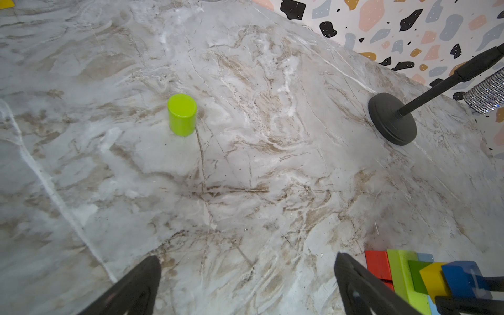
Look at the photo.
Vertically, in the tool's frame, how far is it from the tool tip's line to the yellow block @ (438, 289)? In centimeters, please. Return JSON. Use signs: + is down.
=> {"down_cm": 9.5}
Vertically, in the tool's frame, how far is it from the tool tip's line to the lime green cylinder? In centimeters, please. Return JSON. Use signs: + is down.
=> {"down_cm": -5.5}
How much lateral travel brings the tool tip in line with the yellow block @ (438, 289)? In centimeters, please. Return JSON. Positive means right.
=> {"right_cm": 19.2}
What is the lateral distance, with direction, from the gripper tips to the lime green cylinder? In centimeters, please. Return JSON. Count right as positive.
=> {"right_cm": -6.8}
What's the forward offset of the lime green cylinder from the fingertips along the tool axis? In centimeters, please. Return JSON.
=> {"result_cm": 13.4}
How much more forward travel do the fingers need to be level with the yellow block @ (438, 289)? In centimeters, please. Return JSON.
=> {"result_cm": 4.4}
